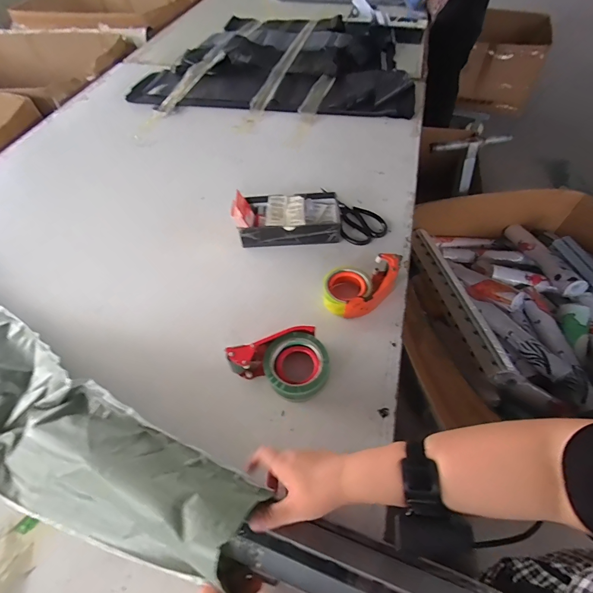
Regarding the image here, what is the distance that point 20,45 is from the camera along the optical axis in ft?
5.765

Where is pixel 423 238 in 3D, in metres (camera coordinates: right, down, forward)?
(0.459, -0.210, 1.244)

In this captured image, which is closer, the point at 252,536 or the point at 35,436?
the point at 252,536

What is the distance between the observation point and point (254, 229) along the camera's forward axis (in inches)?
28.38

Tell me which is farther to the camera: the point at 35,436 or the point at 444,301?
the point at 444,301

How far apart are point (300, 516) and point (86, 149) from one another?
1166 mm

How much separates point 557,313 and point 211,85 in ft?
4.521

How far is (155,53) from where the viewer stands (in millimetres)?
1419

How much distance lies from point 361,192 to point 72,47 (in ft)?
6.122

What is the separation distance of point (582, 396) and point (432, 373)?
369 mm

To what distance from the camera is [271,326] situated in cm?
65.0

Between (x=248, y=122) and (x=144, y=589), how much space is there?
3.687ft

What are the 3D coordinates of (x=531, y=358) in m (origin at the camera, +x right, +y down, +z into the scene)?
(0.659, 0.172, 0.965)

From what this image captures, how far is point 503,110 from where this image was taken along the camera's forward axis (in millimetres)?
2065

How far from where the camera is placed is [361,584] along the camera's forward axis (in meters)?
0.363

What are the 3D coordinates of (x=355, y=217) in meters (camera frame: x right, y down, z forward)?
(0.135, -0.181, 0.790)

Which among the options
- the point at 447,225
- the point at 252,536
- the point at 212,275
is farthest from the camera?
the point at 447,225

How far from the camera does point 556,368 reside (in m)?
0.937

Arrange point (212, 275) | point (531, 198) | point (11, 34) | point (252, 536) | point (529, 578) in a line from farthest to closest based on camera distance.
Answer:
point (11, 34)
point (531, 198)
point (212, 275)
point (529, 578)
point (252, 536)

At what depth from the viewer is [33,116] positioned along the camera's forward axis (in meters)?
1.265

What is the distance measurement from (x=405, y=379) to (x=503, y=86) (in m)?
1.891

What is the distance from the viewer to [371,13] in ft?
4.695

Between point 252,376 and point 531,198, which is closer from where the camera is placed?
point 252,376
